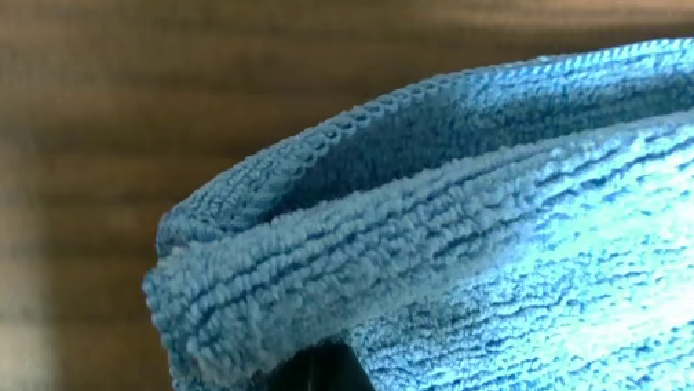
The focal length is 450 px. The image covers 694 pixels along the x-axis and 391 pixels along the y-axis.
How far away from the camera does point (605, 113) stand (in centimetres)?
10.4

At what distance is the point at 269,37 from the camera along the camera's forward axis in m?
0.09

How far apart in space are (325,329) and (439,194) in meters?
0.03

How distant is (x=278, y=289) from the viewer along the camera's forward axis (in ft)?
0.25

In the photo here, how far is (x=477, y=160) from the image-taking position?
0.09 metres

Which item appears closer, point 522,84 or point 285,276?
point 285,276

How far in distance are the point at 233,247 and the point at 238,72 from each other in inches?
1.38

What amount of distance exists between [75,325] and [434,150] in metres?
0.08

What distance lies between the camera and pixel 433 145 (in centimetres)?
9.3

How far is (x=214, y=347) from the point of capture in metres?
0.07

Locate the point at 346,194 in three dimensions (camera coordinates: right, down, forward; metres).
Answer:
(0.000, 0.000, 0.087)

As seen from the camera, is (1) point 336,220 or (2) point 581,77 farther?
(2) point 581,77

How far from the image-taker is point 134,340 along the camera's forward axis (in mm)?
86

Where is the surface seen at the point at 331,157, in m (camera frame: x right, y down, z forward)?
(-0.003, -0.007, 0.084)

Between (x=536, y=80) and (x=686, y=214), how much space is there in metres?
0.04

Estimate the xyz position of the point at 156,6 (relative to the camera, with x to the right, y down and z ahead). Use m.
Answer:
(-0.035, -0.035, 0.080)

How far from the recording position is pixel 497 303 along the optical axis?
0.10 m

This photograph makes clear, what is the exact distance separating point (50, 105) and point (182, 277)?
39 millimetres

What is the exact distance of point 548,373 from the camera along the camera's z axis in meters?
0.10

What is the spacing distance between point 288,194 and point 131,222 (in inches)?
1.23
